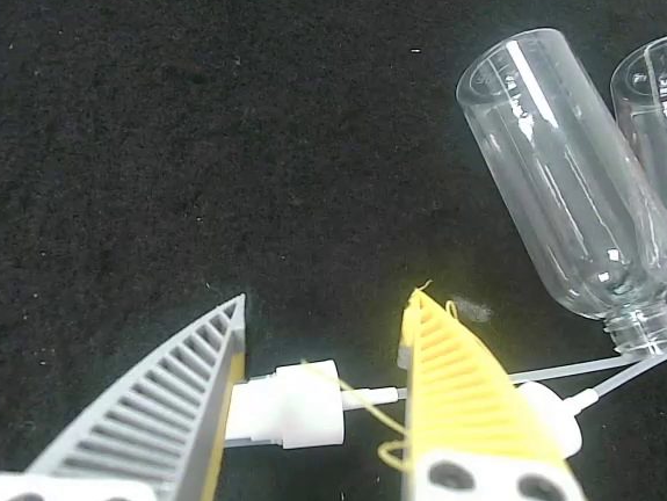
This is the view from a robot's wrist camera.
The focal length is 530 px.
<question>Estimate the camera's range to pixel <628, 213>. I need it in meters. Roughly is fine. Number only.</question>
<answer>0.16</answer>
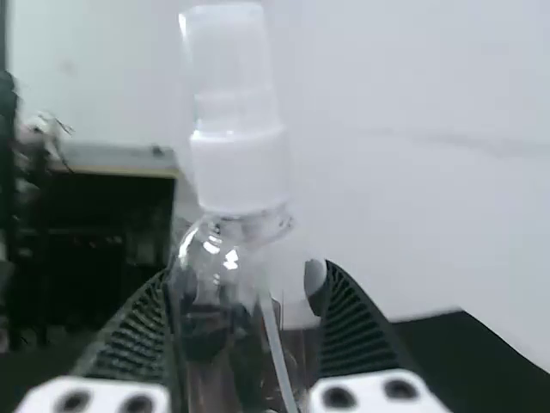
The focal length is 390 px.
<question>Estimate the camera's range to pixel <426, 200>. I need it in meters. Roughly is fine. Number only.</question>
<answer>0.54</answer>
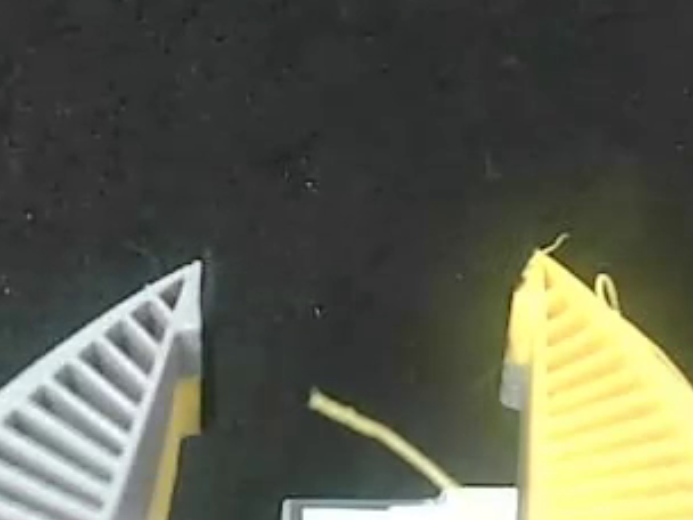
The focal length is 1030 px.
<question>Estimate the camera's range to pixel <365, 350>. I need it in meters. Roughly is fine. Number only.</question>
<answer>0.18</answer>
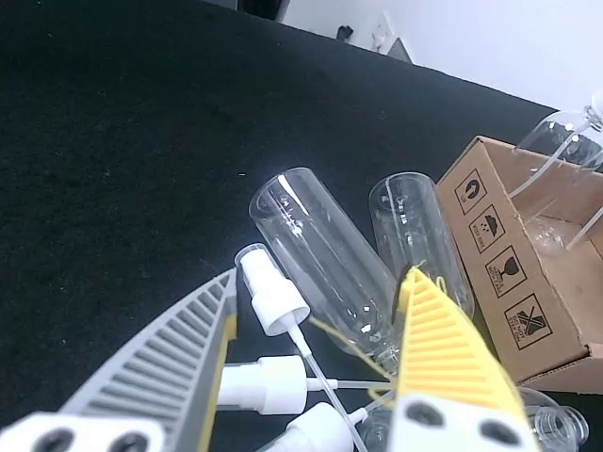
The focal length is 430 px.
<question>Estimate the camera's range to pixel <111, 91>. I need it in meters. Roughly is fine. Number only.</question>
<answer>0.26</answer>
